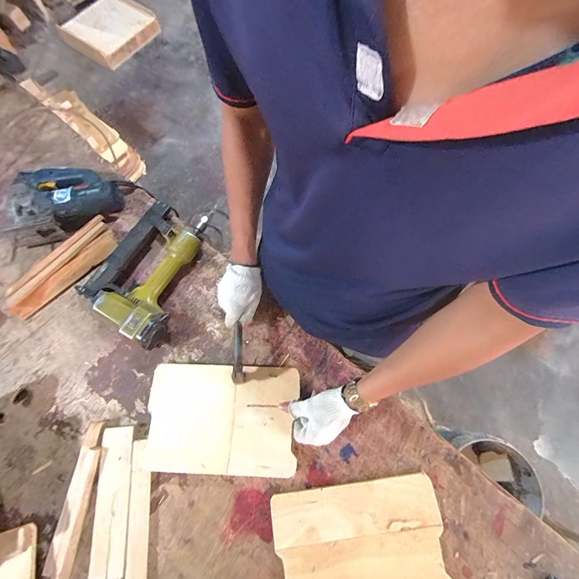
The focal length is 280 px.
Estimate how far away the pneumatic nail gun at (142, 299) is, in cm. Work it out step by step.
Edges: (212, 211), (111, 322)
True size ≈ 33.4 cm
Size in the image = sqrt((212 - 111)^2 + (322 - 211)^2) = 150 px
Distance = focal length * true size / size in the image = 280 * 33.4 / 150 = 62.3 cm
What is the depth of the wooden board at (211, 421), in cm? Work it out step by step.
Edges: (141, 459), (296, 459)
True size ≈ 29.2 cm
Size in the image = 296 - 141 = 155 px
Distance = focal length * true size / size in the image = 280 * 29.2 / 155 = 52.7 cm
